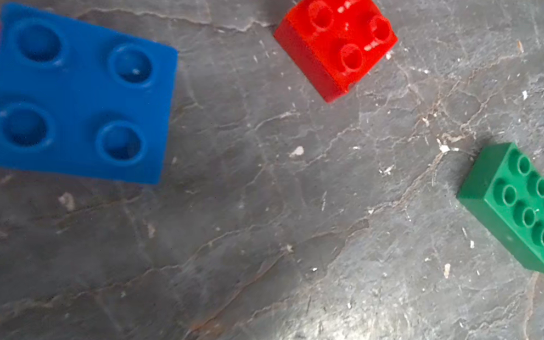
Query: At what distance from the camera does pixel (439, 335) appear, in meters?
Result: 0.158
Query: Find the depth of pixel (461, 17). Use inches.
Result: 6.5
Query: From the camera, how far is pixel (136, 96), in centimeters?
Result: 9.7
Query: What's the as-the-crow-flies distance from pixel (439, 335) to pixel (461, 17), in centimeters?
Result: 14.5
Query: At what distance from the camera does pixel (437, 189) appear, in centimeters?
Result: 15.9
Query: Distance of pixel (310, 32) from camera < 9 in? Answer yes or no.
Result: Yes
